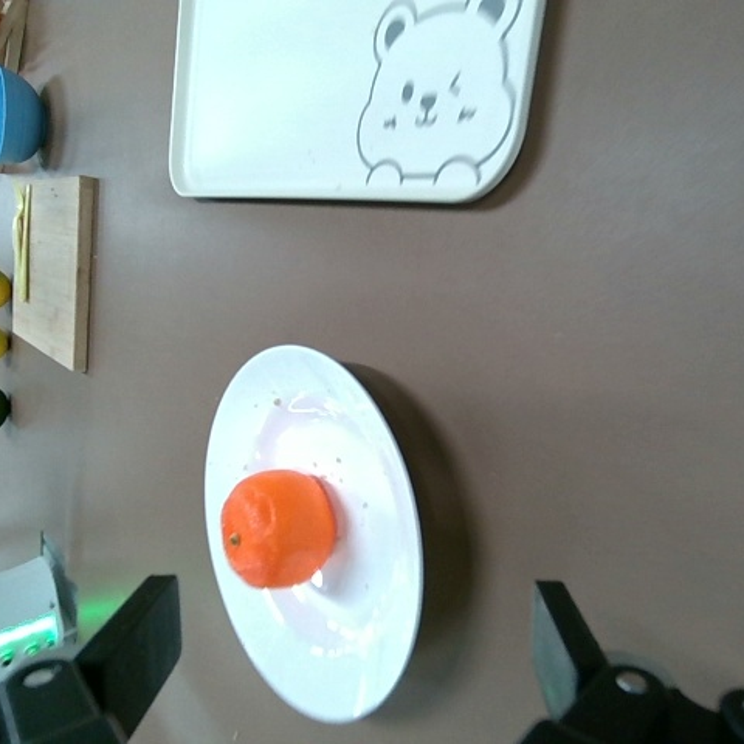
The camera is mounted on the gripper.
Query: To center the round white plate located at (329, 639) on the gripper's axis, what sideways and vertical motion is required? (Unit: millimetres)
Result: 33 mm to the left, 133 mm down
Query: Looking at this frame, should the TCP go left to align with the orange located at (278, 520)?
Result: yes
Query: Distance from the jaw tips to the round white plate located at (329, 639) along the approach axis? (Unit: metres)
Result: 0.202 m
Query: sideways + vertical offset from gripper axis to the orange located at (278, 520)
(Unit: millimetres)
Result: 59 mm to the left, 46 mm down
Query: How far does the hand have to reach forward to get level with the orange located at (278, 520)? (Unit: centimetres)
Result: 18.2 cm
